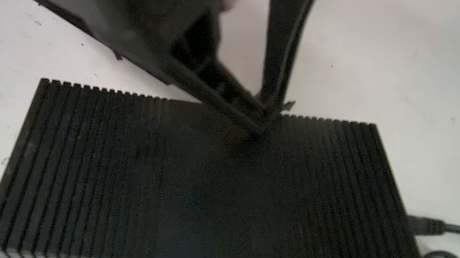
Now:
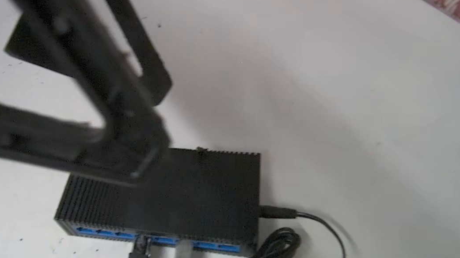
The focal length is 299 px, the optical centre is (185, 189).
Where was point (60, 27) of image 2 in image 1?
moved
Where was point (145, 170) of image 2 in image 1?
moved
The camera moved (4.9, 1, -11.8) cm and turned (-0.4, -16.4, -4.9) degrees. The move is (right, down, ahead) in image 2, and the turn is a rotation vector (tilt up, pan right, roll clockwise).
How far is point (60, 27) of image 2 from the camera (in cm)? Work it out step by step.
Same point in image 1: it moved, so can't triangulate
Depth ≈ 5.2 cm
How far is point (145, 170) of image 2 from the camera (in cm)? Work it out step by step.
Same point in image 1: it moved, so can't triangulate
Depth ≈ 7.2 cm
